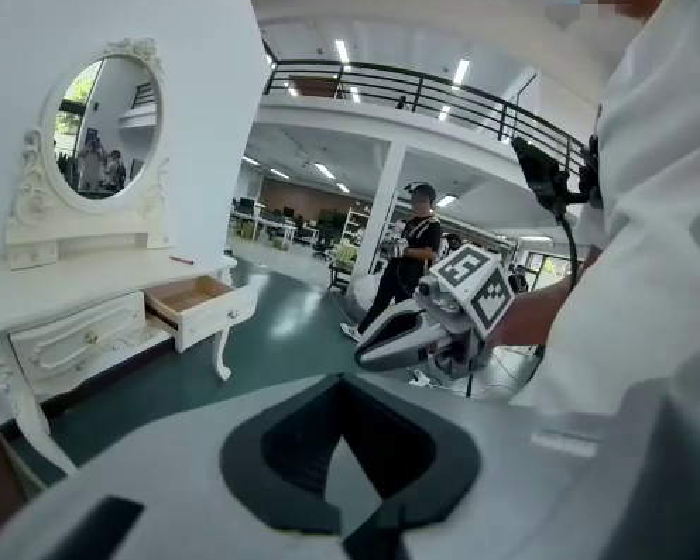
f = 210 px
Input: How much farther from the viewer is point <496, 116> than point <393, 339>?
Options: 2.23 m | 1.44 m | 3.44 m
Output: 2.23 m
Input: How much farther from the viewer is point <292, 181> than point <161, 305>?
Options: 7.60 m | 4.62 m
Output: 4.62 m
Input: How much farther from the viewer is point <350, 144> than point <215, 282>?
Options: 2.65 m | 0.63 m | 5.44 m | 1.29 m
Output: 2.65 m
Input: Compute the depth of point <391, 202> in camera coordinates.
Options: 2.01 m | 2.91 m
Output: 2.91 m
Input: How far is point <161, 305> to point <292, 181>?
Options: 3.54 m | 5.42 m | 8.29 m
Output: 5.42 m
